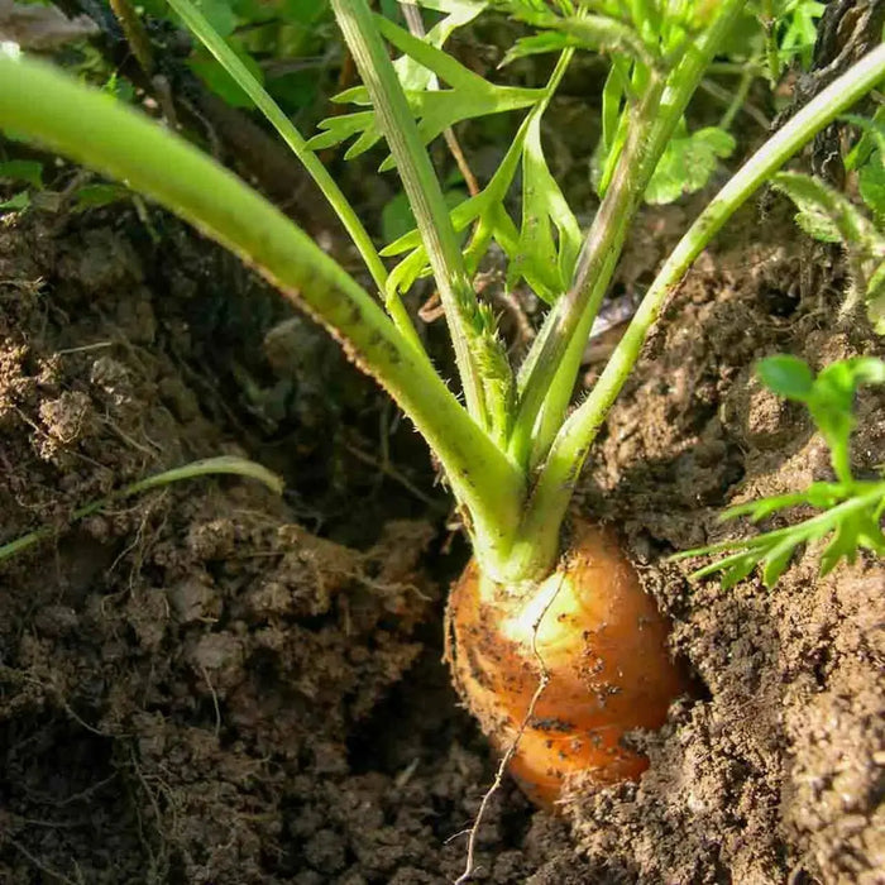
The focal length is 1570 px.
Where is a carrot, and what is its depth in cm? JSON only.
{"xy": [570, 660], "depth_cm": 24.6}
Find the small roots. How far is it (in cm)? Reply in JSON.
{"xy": [510, 750], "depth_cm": 24.7}
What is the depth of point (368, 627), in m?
0.279
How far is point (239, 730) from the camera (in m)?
0.259
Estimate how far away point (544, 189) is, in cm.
24.7
